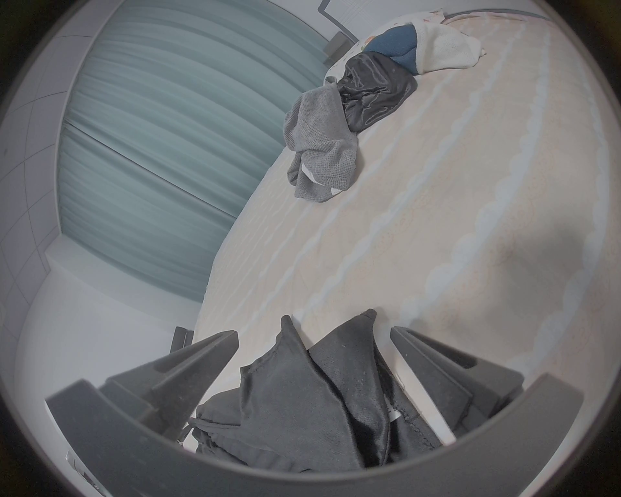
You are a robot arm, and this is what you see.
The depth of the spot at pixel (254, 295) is 0.32 m.
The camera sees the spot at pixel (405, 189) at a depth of 0.15 m.
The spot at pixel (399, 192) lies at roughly 0.15 m from the camera.
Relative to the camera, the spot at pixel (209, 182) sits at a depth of 1.26 m.
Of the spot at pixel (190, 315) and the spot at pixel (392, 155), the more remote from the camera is the spot at pixel (190, 315).
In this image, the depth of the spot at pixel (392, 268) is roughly 0.13 m.
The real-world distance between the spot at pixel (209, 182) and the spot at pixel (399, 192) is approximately 1.55 m.
